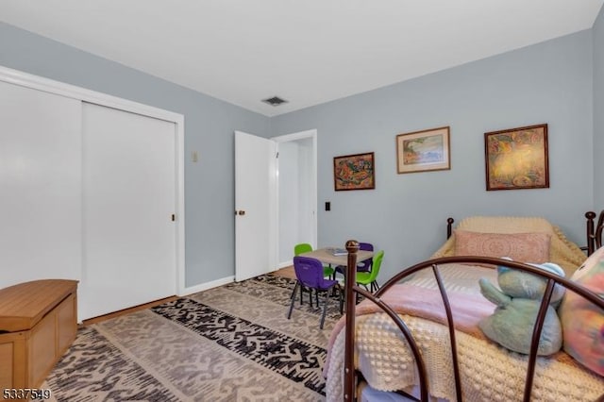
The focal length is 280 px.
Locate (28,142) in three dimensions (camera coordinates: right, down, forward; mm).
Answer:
(-2175, -470, 2248)

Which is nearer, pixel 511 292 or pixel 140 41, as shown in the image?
pixel 511 292

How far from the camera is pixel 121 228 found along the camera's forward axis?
2820 mm

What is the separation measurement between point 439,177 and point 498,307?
2261mm

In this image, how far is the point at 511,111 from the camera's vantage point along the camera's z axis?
102 inches

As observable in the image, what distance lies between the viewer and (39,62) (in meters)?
2.32

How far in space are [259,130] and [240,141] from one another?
57cm

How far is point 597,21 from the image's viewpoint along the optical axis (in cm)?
212

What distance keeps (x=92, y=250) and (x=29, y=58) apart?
5.47 feet

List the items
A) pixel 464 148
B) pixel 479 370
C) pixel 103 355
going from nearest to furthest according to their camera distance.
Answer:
pixel 479 370 → pixel 103 355 → pixel 464 148

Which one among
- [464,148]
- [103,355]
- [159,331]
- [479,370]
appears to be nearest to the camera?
[479,370]

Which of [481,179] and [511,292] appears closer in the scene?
[511,292]

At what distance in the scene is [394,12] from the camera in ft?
6.79

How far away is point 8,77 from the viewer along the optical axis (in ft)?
7.07

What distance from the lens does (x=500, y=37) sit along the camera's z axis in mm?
2381

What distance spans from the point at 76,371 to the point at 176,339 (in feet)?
2.02

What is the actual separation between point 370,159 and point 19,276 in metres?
3.46

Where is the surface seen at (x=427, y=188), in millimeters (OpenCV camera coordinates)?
(1353, -137, 3031)

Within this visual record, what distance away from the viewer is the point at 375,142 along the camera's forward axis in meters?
3.41

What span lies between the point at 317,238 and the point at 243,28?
2590mm

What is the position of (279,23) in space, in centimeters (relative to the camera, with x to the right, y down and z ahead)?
(-17, -137, 218)

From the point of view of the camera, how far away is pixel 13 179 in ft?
7.15

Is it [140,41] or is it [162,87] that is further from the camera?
[162,87]
